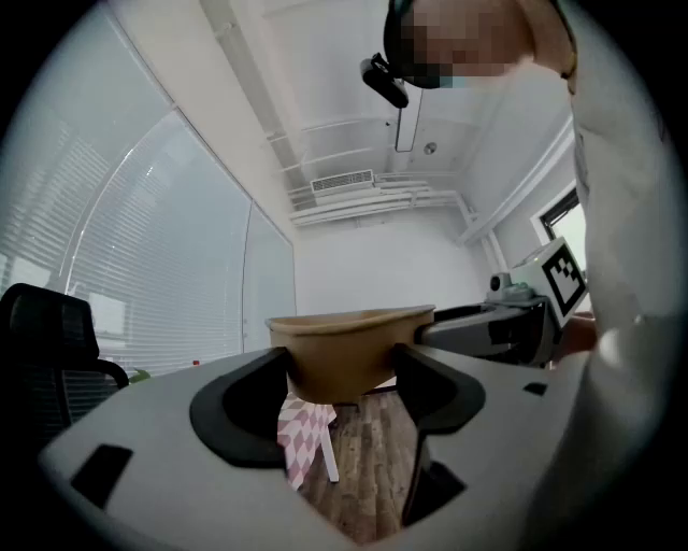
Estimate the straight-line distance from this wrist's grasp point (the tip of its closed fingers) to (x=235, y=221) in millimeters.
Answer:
1408

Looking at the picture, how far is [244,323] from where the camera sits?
1.08 meters

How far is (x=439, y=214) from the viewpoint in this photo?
8.075 ft

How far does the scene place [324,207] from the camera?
2.15 m

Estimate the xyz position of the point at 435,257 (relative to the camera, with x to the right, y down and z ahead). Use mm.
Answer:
(1433, -232, 2261)

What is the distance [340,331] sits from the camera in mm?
81

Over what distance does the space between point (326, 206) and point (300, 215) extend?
403 millimetres

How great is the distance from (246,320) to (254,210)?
100.9 centimetres

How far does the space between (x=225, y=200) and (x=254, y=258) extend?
54.1 centimetres

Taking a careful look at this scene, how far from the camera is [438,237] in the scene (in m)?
2.35

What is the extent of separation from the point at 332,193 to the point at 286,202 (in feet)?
2.25

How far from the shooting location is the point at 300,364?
8.2 centimetres

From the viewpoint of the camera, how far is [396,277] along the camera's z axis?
2.25 meters

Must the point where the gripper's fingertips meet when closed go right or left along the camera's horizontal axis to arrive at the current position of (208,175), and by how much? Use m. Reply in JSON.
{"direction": "left", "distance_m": 0.913}

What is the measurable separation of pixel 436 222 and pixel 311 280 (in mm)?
2262

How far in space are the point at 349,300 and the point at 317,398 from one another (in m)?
2.18

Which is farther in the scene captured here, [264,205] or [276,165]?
[276,165]

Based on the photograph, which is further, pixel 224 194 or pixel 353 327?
pixel 224 194

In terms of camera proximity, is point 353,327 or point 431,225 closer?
point 353,327

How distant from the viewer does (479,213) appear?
6.266ft

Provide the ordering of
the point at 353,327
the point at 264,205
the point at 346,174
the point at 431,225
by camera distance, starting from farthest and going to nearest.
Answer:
the point at 431,225, the point at 346,174, the point at 264,205, the point at 353,327

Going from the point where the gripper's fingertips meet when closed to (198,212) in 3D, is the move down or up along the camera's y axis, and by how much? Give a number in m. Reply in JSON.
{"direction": "up", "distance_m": 0.421}

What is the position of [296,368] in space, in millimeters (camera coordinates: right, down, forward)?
(-26, 55, 84)

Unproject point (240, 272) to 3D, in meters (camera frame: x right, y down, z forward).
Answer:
(-0.782, -0.001, 1.132)

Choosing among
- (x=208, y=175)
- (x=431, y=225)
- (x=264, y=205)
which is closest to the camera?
(x=208, y=175)

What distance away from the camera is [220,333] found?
33.54 inches

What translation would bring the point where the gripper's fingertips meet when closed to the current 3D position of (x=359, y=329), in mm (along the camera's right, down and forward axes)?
(2, -23, -25)
